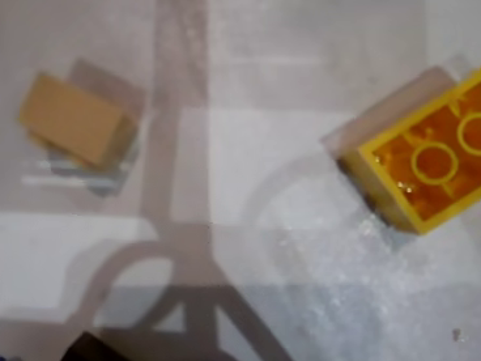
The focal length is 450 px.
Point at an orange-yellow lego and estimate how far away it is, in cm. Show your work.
Location: (438, 161)
Endpoints: (421, 108), (479, 199)
Span in pixels = sqrt((479 - 421)^2 + (199 - 108)^2) = 108 px
Physical span ≈ 1.5 cm
Distance = focal length * physical span / span in pixels = 450 * 1.5 / 108 = 6.2 cm
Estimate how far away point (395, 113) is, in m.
0.075
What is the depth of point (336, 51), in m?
0.077
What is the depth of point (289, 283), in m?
0.075
